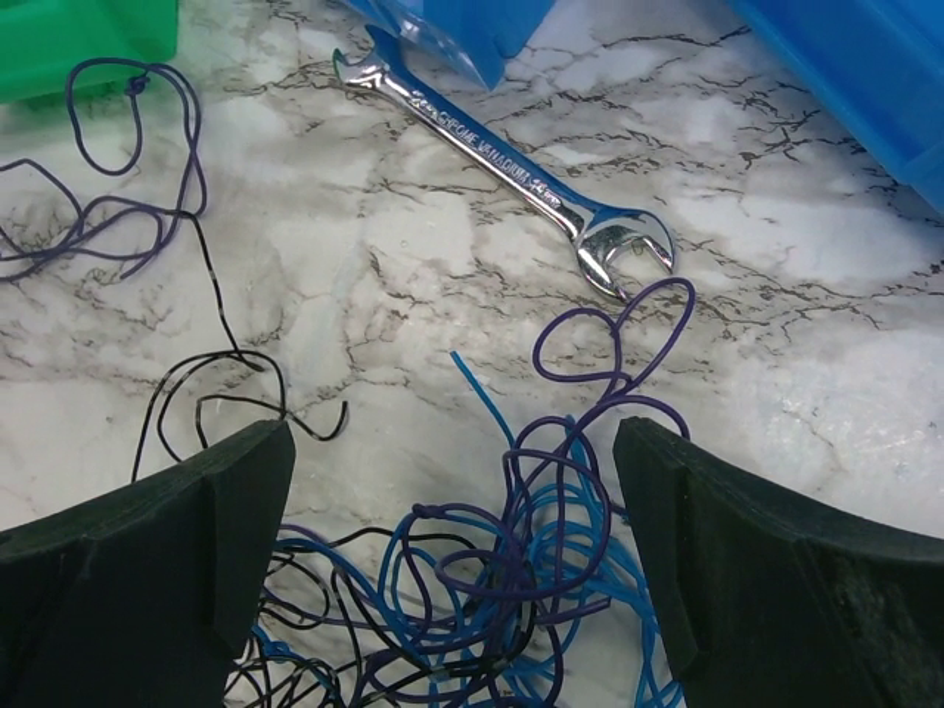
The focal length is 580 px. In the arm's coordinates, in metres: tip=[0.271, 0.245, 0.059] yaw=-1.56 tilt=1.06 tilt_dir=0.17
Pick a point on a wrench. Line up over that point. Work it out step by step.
Wrench: at (601, 229)
Spot straight below the gripper: (493, 438)
Error right in the picture: about 0.038 m
Error up in the picture: about 0.066 m
Picture right, in the arm's axes = (cos(yaw), sin(yaw)) = (cos(-1.56), sin(-1.56)) = (0.011, -1.000)
Picture up, in the arm's axes = (-sin(yaw), cos(yaw)) = (1.000, 0.011)
Move = error right * picture right + error up * picture up = 0.038 * (0.011, -1.000) + 0.066 * (1.000, 0.011) = (0.066, -0.037) m
Goal = tip + move = (0.271, 0.245) + (0.066, -0.037) = (0.337, 0.208) m
Distance to move = sqrt(0.066^2 + (-0.037)^2) = 0.076 m
Lined up to begin with (within 0.02 m)? 0.076 >= 0.02, so no
